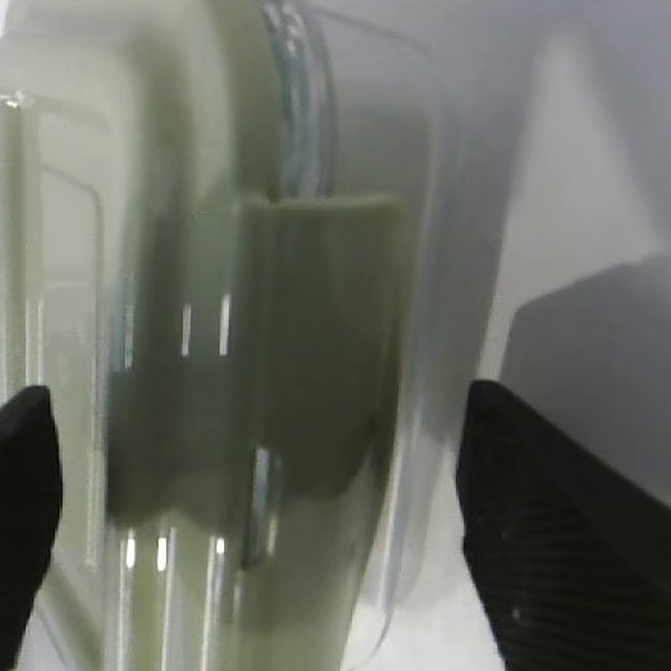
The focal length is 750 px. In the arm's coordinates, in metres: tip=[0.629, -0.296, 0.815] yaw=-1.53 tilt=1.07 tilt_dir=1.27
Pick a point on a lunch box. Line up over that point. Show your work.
Lunch box: pixel (212, 290)
Spot straight below the gripper: (253, 433)
Offset right in the image: about 0.015 m (as if seen from straight overhead; perspective puts the point's pixel left of the landing spot)
Offset up in the image: about 0.026 m
Image right, in the arm's axes = (cos(yaw), sin(yaw)) = (cos(-1.53), sin(-1.53)) = (0.041, -0.999)
Image up, in the arm's axes = (-sin(yaw), cos(yaw)) = (0.999, 0.041)
Move = offset right * image right + offset up * image up = 0.015 * (0.041, -0.999) + 0.026 * (0.999, 0.041) = (0.027, -0.014) m
New position = tip + move = (0.629, -0.296) + (0.027, -0.014) = (0.656, -0.310) m
Distance to move = sqrt(0.027^2 + (-0.014)^2) = 0.030 m
Lined up before the move (within 0.02 m)? 0.030 >= 0.02, so no
